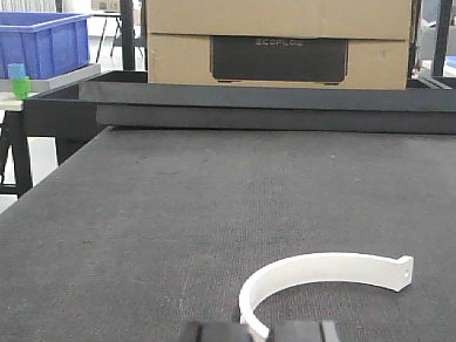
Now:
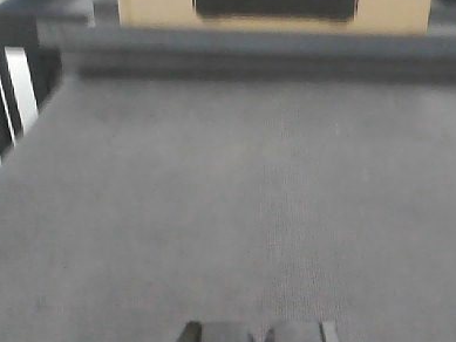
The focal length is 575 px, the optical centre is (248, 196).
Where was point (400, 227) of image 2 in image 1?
[389, 204]
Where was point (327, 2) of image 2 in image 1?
[322, 66]
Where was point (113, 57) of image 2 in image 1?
[141, 112]
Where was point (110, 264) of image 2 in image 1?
[144, 220]
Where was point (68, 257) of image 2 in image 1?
[108, 217]
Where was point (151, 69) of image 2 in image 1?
[173, 122]
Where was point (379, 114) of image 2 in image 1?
[369, 148]
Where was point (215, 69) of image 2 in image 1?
[227, 121]
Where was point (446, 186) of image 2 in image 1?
[428, 185]
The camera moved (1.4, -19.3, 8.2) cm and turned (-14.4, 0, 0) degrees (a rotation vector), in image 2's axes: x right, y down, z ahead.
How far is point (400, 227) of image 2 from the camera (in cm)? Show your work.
Same point in image 1: (389, 204)
Lens distortion: small
With the camera's turn undone = (389, 204) rotated by (14.4, 0, 0) degrees = (393, 57)
Parallax in y = 57 − 227 = -170 px
Pixels from centre = 57 − 196 = -139 px
Depth = (focal length × move down − pixels from centre × move ahead) / parallax = (575 × (-19.3) − (-139) × 8.2) / (-170) = (-11097.5 − (-1139.8)) / (-170) = -9957.7 / (-170) = 58.6 cm
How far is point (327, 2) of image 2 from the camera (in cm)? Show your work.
Same point in image 1: (322, 66)
Lens distortion: small
With the camera's turn undone = (322, 66) rotated by (14.4, 0, 0) degrees = (329, -99)
Parallax in y = -99 − 2 = -101 px
Pixels from centre = -99 − 196 = -295 px
Depth = (focal length × move down − pixels from centre × move ahead) / parallax = (575 × (-19.3) − (-295) × 8.2) / (-101) = (-11097.5 − (-2419)) / (-101) = -8678.5 / (-101) = 85.9 cm
